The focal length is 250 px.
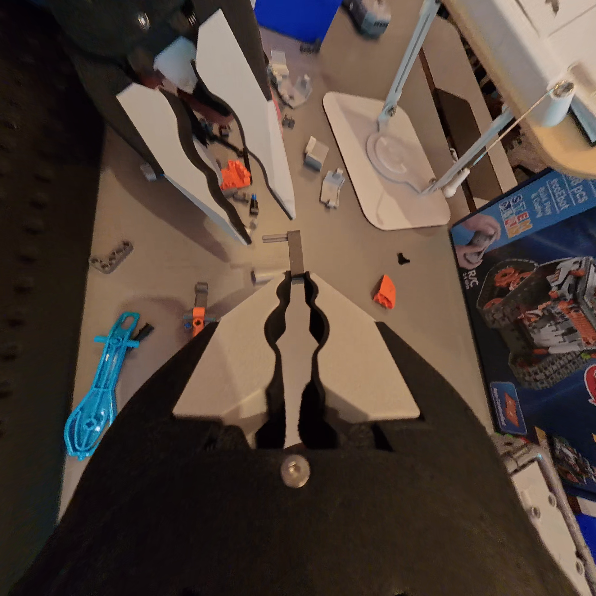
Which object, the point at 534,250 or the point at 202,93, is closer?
the point at 202,93

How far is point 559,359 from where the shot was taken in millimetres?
249

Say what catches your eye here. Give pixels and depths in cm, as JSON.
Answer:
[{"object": "table", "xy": [338, 258], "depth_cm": 29.1}]

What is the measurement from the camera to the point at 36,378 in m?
0.16

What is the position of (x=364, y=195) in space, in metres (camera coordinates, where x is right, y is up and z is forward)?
(0.089, 0.136, 0.331)

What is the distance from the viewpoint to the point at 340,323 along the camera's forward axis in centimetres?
9.4

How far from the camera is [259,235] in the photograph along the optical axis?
26.3 cm

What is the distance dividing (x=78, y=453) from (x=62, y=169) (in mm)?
208

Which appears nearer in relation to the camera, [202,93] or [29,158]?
[202,93]

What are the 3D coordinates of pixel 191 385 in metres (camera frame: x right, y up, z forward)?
(-0.030, -0.024, 0.070)

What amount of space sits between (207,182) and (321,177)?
0.20 m

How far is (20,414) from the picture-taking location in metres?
0.15

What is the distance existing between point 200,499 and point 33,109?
30.8 centimetres

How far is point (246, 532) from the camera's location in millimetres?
42

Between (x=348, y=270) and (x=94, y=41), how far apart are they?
249mm

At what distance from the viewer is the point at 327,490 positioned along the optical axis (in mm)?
47

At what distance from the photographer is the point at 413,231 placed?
0.35m

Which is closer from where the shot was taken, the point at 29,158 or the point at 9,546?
the point at 9,546
